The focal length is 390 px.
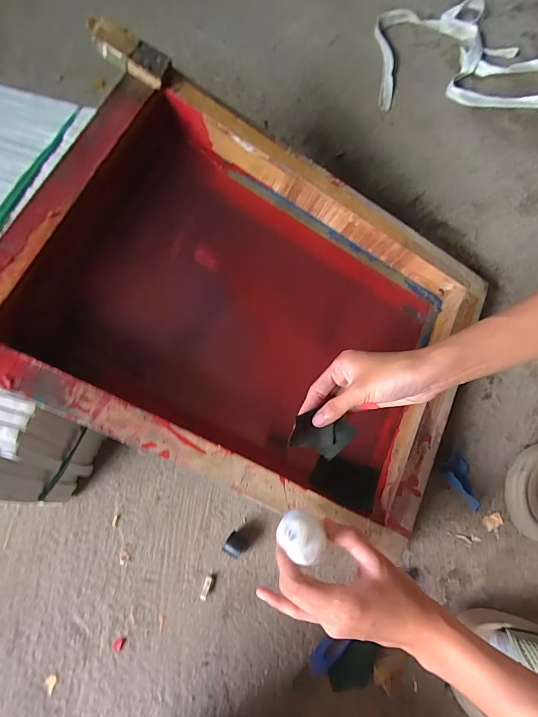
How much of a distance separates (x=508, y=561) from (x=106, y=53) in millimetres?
658

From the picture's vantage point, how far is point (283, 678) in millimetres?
356

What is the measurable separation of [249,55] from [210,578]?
2.766ft

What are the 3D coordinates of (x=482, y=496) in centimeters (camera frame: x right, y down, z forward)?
(24.6, 16.1, 42.1)

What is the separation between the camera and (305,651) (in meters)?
0.365

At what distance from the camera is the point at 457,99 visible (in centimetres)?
67.1

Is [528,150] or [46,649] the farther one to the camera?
[528,150]

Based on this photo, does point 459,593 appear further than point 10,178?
No

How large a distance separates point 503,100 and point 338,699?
86.1 cm

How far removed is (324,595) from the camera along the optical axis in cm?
25.4

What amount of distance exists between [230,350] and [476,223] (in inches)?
15.87

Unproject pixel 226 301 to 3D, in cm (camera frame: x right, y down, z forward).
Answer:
(-4.5, -5.8, 44.7)

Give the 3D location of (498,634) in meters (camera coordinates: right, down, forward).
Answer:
(0.219, 0.265, 0.332)

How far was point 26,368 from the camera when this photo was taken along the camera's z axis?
0.326m

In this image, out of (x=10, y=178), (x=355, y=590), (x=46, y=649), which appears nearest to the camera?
(x=355, y=590)

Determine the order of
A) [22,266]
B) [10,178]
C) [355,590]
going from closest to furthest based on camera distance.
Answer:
[355,590] < [22,266] < [10,178]

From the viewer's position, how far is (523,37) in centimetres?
72.8

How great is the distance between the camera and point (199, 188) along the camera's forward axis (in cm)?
44.0

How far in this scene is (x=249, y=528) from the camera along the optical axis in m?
0.418

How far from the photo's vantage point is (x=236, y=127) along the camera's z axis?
444mm

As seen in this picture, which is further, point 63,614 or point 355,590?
point 63,614

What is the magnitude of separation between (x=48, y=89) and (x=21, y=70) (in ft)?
0.295

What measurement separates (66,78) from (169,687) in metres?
0.899
